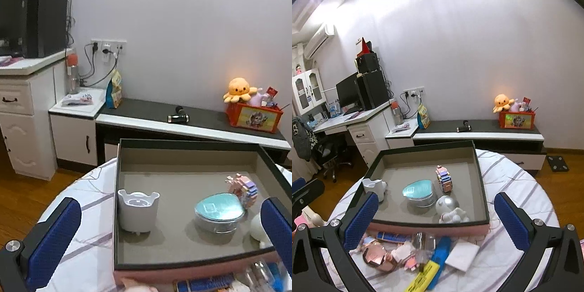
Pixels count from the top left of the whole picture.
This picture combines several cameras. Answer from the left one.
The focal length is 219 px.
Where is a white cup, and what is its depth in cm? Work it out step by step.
Location: (138, 210)
Opposite edges: (118, 210), (157, 214)
Apparent span = sqrt((157 - 118)**2 + (214 - 210)**2) = 39 px
Real span ~ 5.0 cm
Distance from the camera = focal length * real span / apparent span = 219 * 5.0 / 39 = 28.1 cm
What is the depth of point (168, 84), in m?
1.431
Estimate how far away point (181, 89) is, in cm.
144.5
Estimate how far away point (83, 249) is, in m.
0.242
